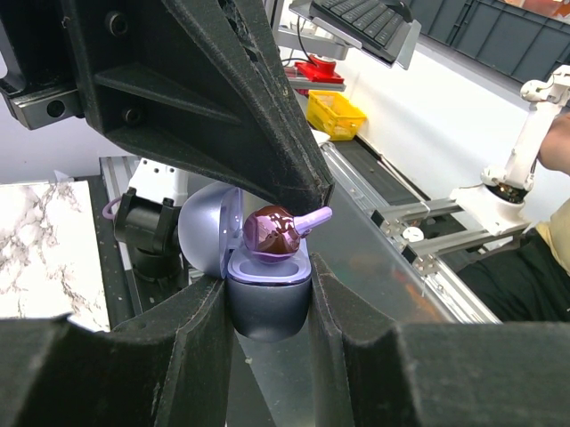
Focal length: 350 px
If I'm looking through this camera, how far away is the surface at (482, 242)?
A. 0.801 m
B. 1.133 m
A
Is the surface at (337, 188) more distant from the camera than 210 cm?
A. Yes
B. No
B
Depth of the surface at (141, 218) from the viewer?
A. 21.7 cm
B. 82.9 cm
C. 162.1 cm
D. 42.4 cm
D
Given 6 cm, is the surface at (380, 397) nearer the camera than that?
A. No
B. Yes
B
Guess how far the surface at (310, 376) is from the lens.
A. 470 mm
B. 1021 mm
A
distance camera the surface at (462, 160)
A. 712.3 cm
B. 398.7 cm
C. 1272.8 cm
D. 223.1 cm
D
